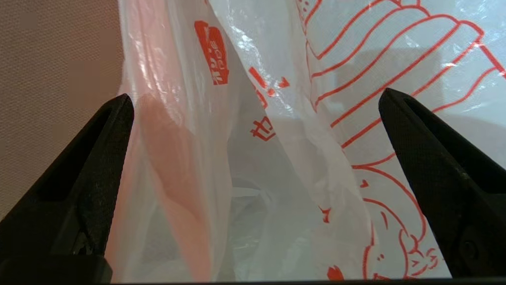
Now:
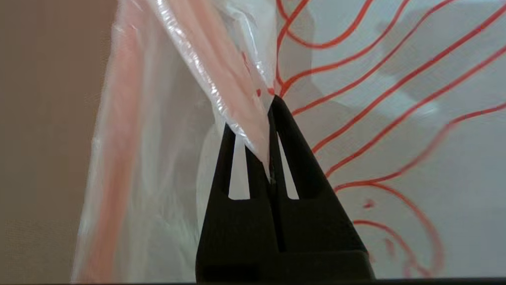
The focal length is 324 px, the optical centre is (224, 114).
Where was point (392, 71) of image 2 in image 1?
[376, 78]
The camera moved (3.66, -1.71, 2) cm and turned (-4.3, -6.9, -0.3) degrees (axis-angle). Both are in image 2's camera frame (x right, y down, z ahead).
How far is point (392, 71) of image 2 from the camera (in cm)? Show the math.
Match in image 1: (376, 78)
Lens distortion: small
Corrected for the turn = (376, 78) rotated by (4.3, 6.9, 0.3) degrees = (429, 51)
Disparity in x = 429 - 392 = 37 px
Pixels from centre = 429 - 224 = 205 px
Depth = (focal length × move right - pixels from centre × move ahead) / disparity = (324 × 3.66 - 205 × 2) / 37 = (1185.84 - 410) / 37 = 775.84 / 37 = 21.0 cm
